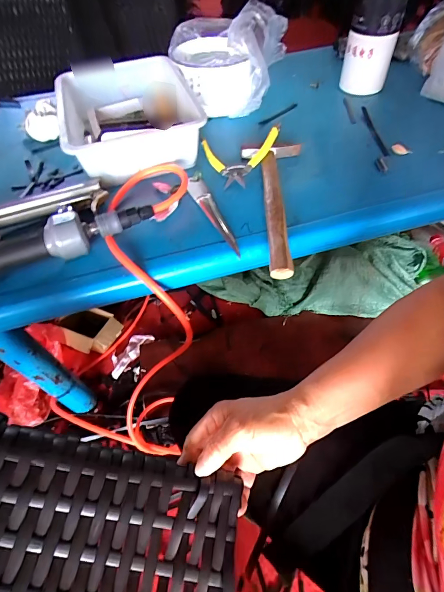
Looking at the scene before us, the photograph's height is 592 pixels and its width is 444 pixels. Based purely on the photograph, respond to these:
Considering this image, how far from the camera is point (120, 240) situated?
1.429 ft

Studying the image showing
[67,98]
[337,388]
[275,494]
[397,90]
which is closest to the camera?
[337,388]

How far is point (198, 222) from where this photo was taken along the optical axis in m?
0.464

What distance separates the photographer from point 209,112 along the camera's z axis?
629 millimetres

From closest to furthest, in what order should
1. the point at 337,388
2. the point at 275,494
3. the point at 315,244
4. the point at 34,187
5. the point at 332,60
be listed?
1. the point at 337,388
2. the point at 275,494
3. the point at 315,244
4. the point at 34,187
5. the point at 332,60

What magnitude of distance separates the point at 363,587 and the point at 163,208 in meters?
0.439

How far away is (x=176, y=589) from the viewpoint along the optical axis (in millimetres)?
248

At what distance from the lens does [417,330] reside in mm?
305

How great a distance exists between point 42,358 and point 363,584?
0.572 meters

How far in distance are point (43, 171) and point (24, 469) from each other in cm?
48.0

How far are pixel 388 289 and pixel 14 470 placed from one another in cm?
85.3

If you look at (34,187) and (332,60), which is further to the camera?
(332,60)

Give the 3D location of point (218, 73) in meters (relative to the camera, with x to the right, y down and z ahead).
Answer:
(-0.006, -0.379, 0.574)

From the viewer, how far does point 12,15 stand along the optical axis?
3.851 feet

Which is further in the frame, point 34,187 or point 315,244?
point 34,187

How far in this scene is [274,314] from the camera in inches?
36.81

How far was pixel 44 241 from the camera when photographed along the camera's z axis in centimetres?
39.9

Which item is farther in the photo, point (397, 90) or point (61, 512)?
point (397, 90)

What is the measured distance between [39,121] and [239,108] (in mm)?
360

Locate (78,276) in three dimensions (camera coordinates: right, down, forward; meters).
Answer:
(-0.176, -0.025, 0.414)

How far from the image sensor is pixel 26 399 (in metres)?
0.772

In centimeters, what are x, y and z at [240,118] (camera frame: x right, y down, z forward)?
(3.4, -33.5, 63.4)

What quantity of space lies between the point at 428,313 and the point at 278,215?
0.212 meters
